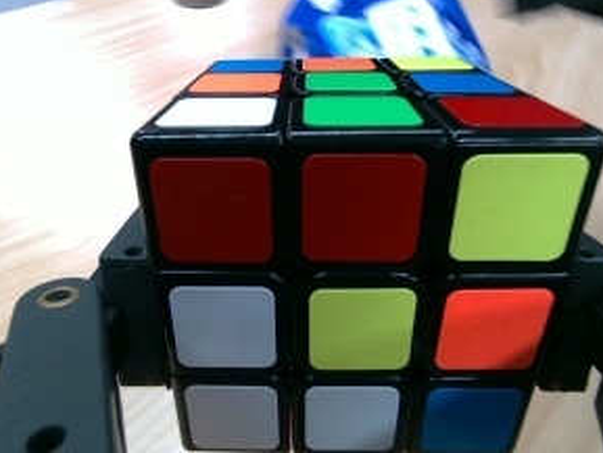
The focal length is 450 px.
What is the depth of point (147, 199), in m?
0.063
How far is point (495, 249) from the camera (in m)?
0.064
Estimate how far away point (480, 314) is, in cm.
6.8
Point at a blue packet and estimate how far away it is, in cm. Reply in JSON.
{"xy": [374, 17], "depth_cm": 28.0}
